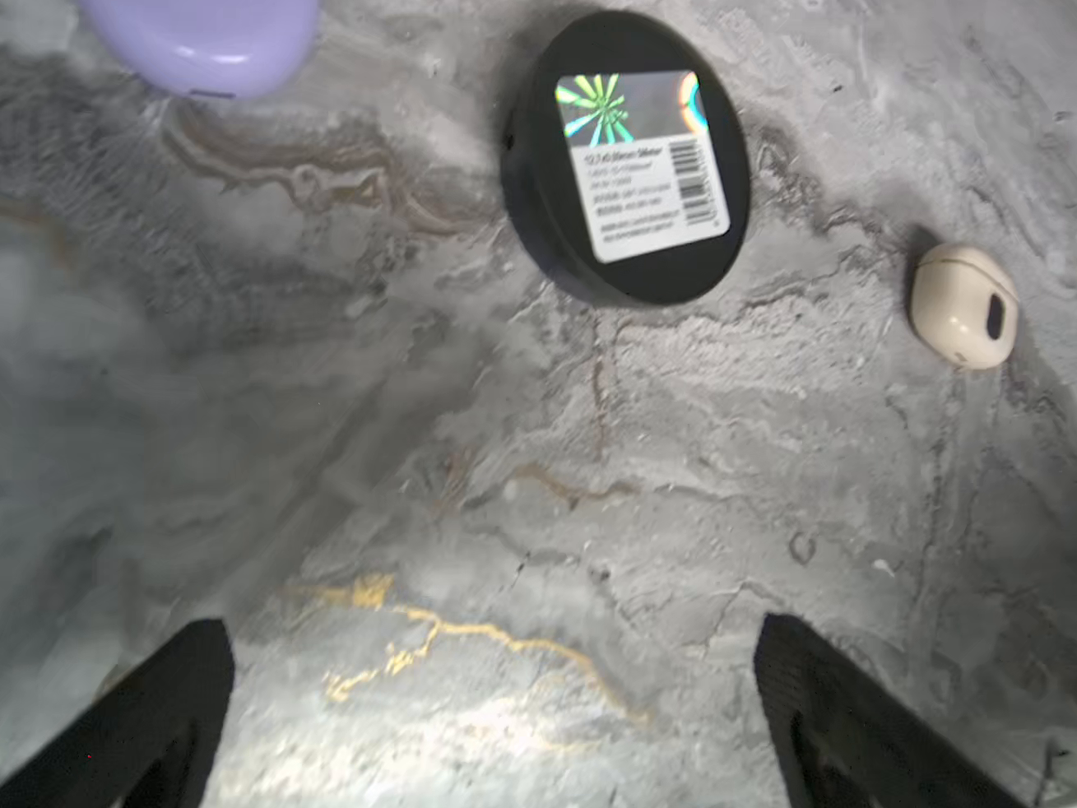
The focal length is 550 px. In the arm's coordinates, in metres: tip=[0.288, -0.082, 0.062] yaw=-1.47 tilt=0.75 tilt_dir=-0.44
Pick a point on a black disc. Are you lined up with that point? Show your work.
Black disc: pixel (624, 156)
Where the gripper would land if it went straight down: (411, 579)
Offset right in the picture ≈ 0.053 m
Offset up in the picture ≈ 0.108 m
Picture right, in the arm's axes = (cos(yaw), sin(yaw)) = (cos(-1.47), sin(-1.47)) = (0.101, -0.995)
Picture up, in the arm's axes = (-sin(yaw), cos(yaw)) = (0.995, 0.101)
Move = offset right × picture right + offset up × picture up = 0.053 × (0.101, -0.995) + 0.108 × (0.995, 0.101) = (0.113, -0.042) m
Target = tip + move = (0.288, -0.082) + (0.113, -0.042) = (0.401, -0.124) m
Length of the move = √(0.113² + (-0.042)²) = 0.121 m
Lined up (within 0.02 m)? 0.121 ≥ 0.02, so no
